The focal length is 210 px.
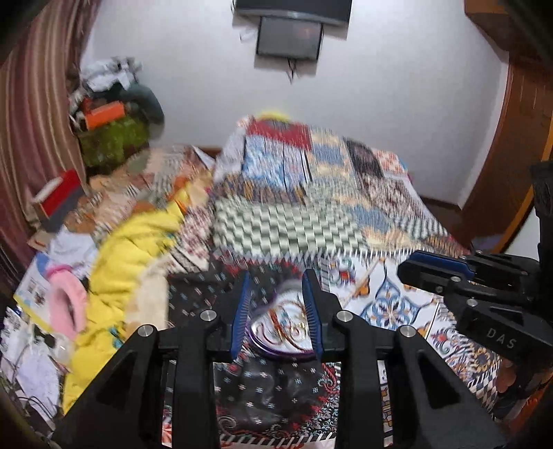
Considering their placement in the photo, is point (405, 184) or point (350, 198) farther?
point (405, 184)

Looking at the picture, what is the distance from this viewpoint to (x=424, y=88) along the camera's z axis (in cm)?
109.5

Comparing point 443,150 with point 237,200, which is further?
point 443,150

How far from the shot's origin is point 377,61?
1.039 metres

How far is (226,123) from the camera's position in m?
1.414

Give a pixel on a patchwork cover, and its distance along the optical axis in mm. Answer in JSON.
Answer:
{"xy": [310, 193], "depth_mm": 548}

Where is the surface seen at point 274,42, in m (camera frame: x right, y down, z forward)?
(-0.018, -1.118, 0.968)

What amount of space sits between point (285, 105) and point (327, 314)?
4.949ft

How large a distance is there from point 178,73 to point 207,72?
22.4 centimetres

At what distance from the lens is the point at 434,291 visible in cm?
10.7

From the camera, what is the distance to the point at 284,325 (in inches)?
8.63

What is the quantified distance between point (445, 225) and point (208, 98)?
232.1 cm

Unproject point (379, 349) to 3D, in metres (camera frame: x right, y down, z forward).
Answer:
(0.037, 0.046, 0.061)

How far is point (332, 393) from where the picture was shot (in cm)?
17.0

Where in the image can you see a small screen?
(288, 38)

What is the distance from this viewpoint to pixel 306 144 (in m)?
0.740

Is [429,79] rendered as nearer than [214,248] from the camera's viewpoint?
No

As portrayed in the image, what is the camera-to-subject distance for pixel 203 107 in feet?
4.317

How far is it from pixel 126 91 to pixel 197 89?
0.516 m

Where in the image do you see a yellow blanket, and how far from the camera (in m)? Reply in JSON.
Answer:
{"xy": [128, 252], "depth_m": 0.336}
